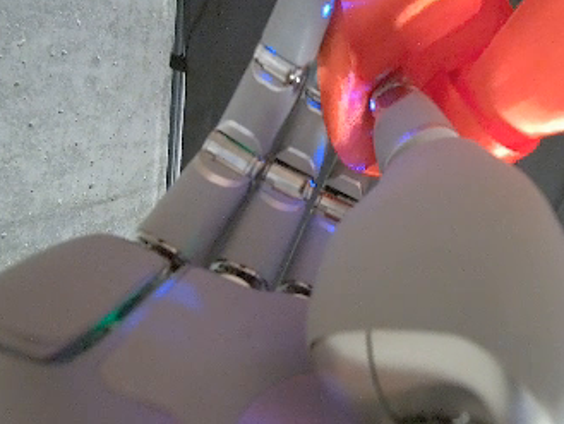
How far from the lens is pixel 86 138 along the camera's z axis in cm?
60.4

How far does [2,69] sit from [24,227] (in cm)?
18.1

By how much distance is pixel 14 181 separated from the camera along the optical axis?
1.744 ft

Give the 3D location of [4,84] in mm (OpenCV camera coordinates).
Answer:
(-288, -128, 485)

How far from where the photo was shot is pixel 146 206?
2.567ft

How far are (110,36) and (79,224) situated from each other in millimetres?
253

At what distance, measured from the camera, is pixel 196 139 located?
74.0cm

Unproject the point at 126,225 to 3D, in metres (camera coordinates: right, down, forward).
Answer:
(-0.258, 0.021, 0.743)

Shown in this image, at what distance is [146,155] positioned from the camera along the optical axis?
73.4 cm

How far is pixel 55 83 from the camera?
536 mm

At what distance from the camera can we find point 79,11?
53.3cm

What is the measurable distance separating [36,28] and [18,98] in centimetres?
7.6

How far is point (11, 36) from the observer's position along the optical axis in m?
0.474

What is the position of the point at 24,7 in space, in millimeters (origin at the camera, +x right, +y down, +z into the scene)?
(-265, -204, 475)

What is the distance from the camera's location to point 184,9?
662 mm
